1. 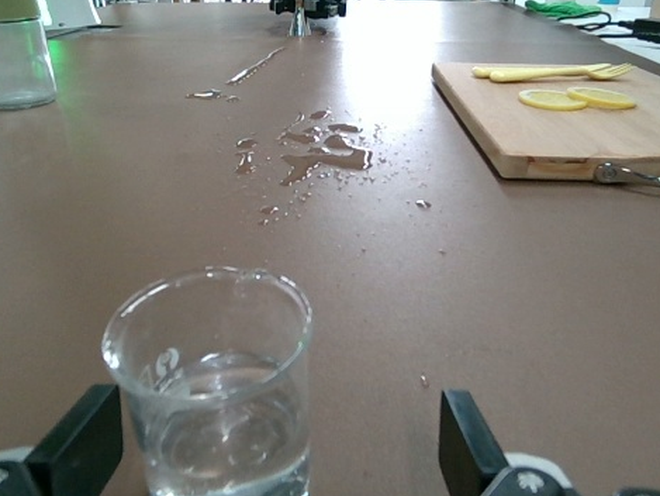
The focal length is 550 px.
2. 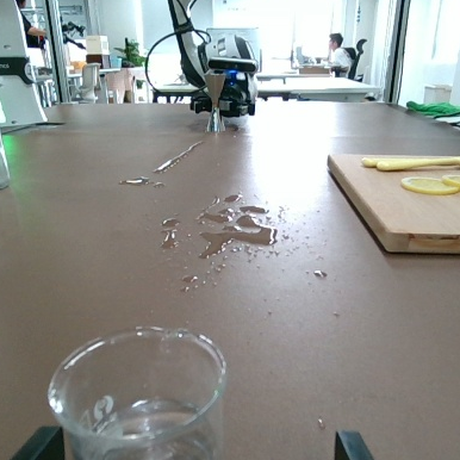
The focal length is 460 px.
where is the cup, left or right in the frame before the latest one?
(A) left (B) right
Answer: A
